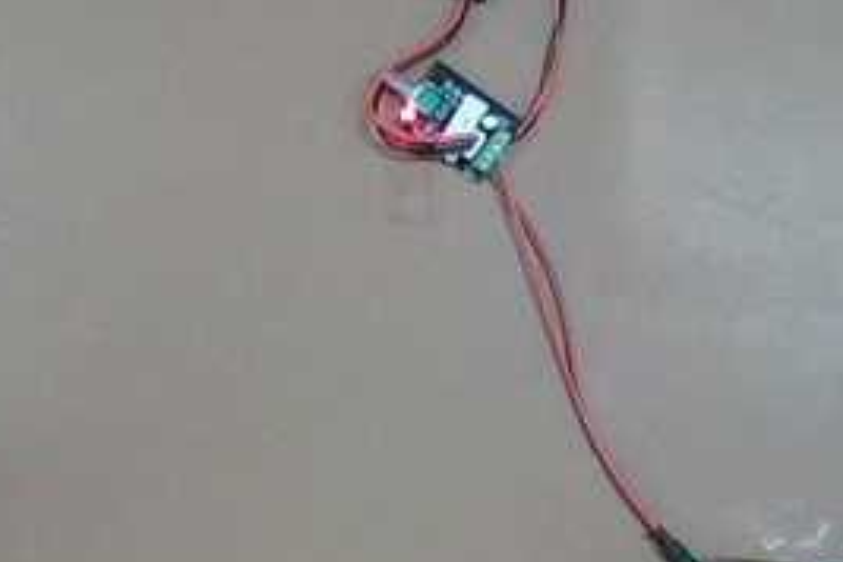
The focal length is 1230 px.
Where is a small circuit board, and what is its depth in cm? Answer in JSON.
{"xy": [456, 108], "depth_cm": 56.2}
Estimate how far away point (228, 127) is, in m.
0.572
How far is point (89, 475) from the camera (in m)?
0.592
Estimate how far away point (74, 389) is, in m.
0.587
